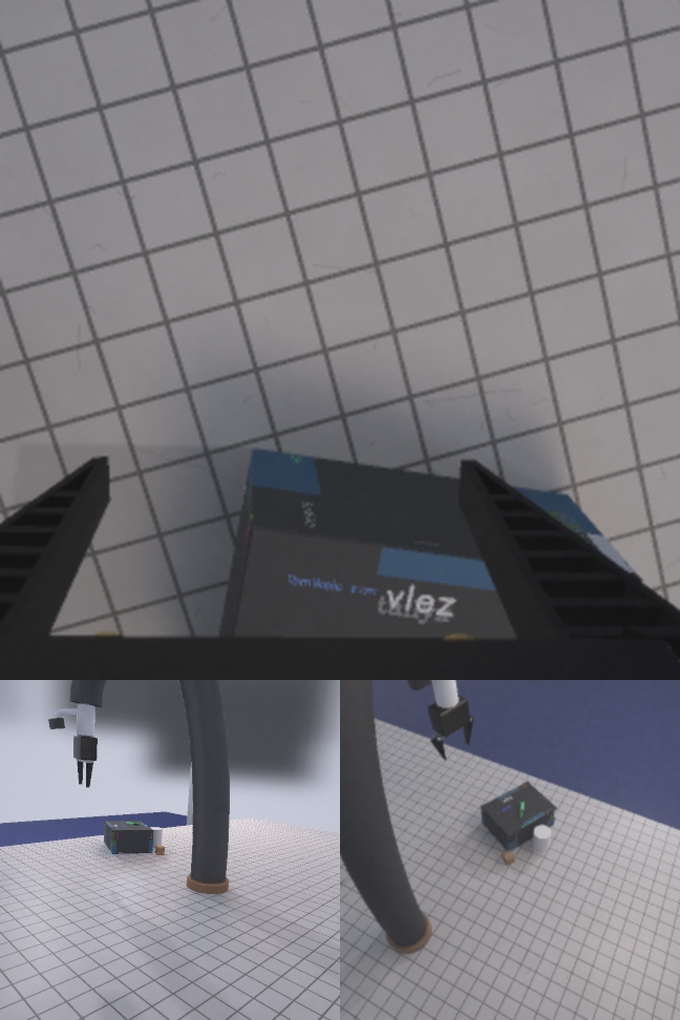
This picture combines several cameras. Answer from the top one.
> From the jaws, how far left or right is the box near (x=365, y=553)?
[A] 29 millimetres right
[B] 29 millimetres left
A
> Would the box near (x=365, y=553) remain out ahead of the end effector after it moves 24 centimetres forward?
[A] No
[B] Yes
A
